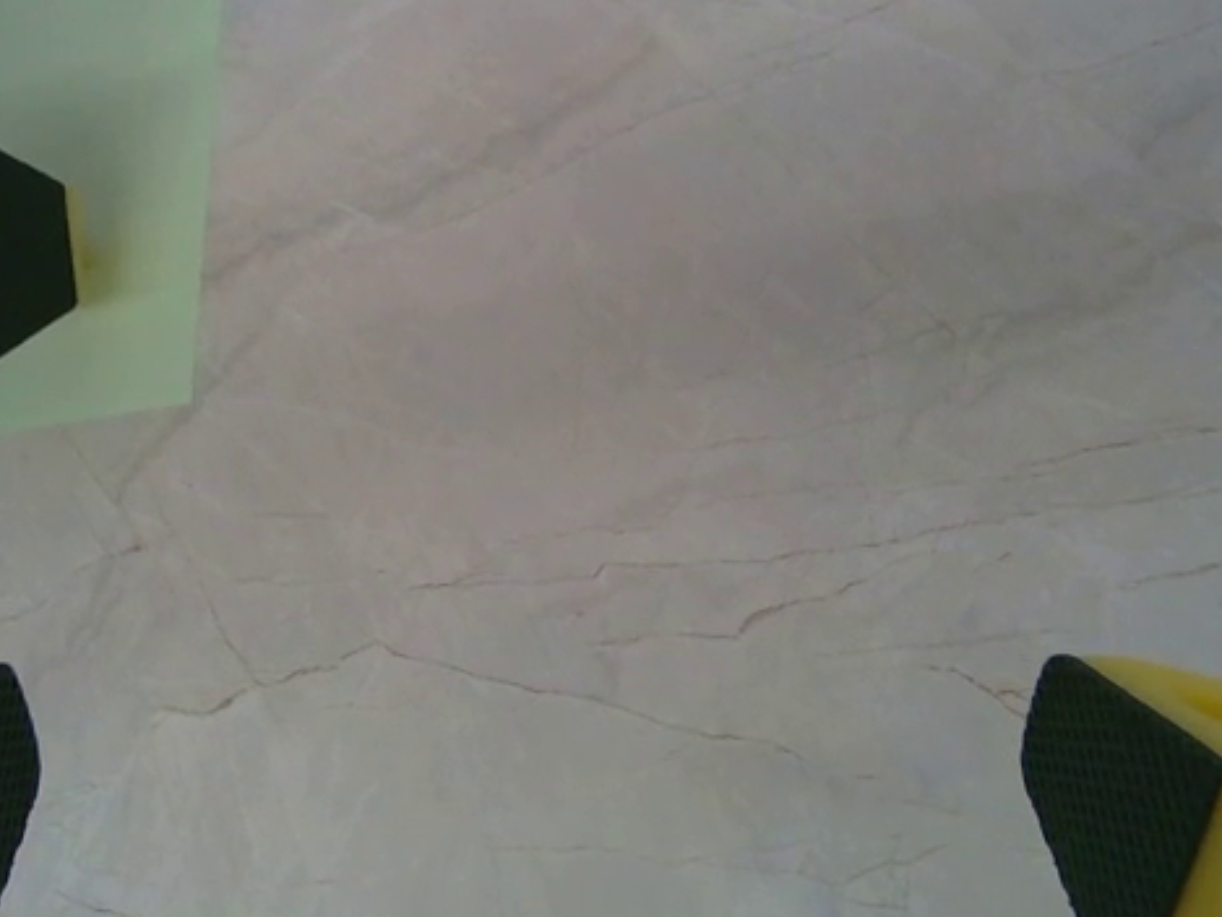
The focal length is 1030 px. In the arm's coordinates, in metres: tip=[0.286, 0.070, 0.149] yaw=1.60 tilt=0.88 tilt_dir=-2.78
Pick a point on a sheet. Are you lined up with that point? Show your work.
Sheet: pixel (58, 63)
Where the gripper would land if it went straight down: (768, 707)
Gap right in the image ≈ -0.232 m
Gap up in the image ≈ 0.220 m
Image right, in the arm's axes = (cos(yaw), sin(yaw)) = (cos(1.60), sin(1.60)) = (-0.029, 1.000)
Image up, in the arm's axes = (-sin(yaw), cos(yaw)) = (-1.000, -0.029)
Move = gap right · image right + gap up · image up = -0.232 · (-0.029, 1.000) + 0.220 · (-1.000, -0.029) = (-0.213, -0.238) m
Goal = tip + move = (0.286, 0.070) + (-0.213, -0.238) = (0.073, -0.168) m
Distance to move = √((-0.213)² + (-0.238)²) = 0.319 m
Lined up (within 0.02 m)? 0.319 ≥ 0.02, so no
